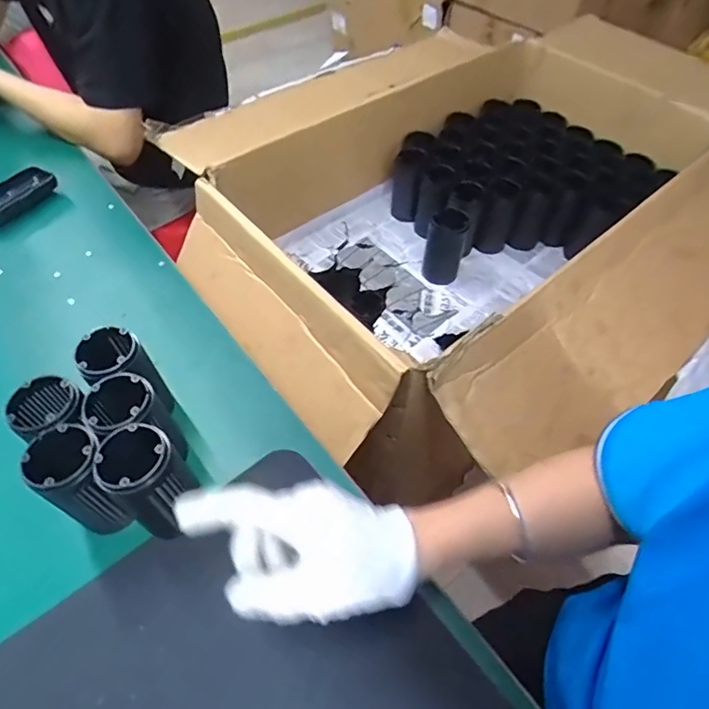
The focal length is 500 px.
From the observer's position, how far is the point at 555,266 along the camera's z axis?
0.80 meters

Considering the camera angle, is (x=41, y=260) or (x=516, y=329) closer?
(x=516, y=329)

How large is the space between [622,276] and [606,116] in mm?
408

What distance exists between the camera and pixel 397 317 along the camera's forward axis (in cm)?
71.4

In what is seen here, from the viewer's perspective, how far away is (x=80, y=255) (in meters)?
0.64

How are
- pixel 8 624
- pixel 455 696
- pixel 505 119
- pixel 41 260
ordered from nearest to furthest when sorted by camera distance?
1. pixel 455 696
2. pixel 8 624
3. pixel 41 260
4. pixel 505 119

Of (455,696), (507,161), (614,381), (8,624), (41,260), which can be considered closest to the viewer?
(455,696)

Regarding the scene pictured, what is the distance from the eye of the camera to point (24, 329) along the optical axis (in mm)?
584

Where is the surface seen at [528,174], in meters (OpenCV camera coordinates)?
(0.268, -0.278, 0.767)

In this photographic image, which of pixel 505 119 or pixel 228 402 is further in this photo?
pixel 505 119

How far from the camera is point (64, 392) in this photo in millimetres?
401

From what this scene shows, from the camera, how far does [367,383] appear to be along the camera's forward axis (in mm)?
478

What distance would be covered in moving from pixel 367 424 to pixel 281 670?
0.22 m

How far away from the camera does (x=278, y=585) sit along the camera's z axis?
0.30 m

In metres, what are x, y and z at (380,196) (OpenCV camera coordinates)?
(0.044, -0.267, 0.842)

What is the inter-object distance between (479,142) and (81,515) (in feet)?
2.45

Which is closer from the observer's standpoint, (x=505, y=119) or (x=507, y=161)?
(x=507, y=161)

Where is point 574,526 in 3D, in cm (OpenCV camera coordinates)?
(15.9, 12.4, 36.2)

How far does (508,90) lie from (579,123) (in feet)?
0.47

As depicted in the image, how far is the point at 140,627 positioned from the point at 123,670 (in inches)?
1.14

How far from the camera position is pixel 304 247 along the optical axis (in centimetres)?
78.5

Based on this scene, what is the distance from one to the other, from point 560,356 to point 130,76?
831 millimetres

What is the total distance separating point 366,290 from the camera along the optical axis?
0.74m
